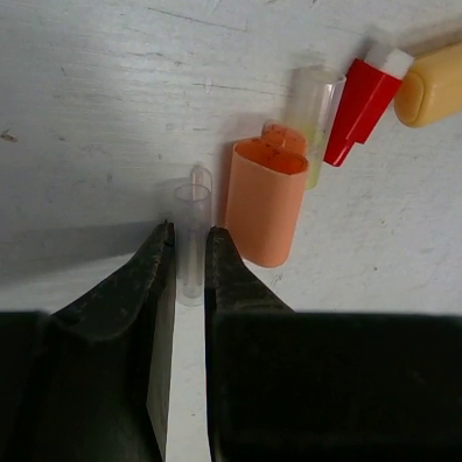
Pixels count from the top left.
the orange cap seen at (266, 200) side relative to gripper (left/right) ... right
gripper-closest of the yellow cap seen at (455, 77) and the red cap seen at (363, 103) ... red cap
